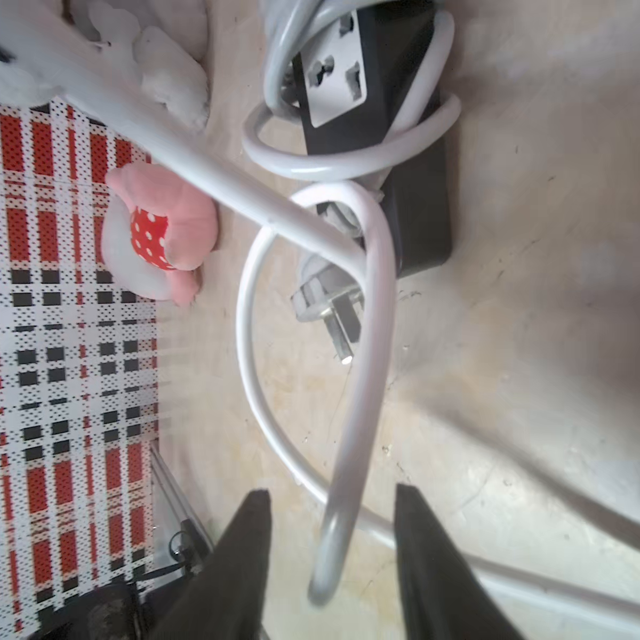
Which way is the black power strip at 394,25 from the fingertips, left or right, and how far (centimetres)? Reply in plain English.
For the fingers to line up with the black power strip at 394,25, the hand should shift 2.0 centimetres to the right.
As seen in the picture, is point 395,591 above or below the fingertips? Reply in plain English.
In the picture, point 395,591 is below the fingertips.
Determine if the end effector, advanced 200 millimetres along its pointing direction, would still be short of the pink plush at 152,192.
Yes
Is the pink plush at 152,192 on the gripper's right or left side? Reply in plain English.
Relative to the gripper, the pink plush at 152,192 is on the left.
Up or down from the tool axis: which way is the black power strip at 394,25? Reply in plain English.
In gripper coordinates, the vertical direction toward the black power strip at 394,25 is up.
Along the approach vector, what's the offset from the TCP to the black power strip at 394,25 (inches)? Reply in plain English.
The forward offset of the black power strip at 394,25 from the gripper's fingertips along the gripper's axis is 3.3 inches.
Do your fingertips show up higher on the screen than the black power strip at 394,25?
No.
